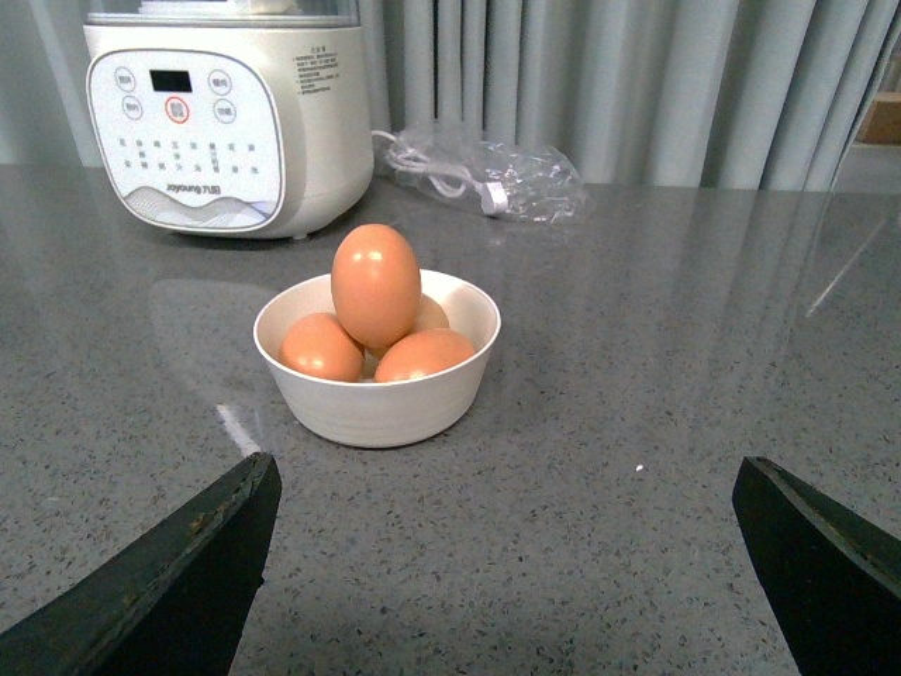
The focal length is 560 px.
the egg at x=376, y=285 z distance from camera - 25.5 centimeters
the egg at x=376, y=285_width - 4.2 centimeters
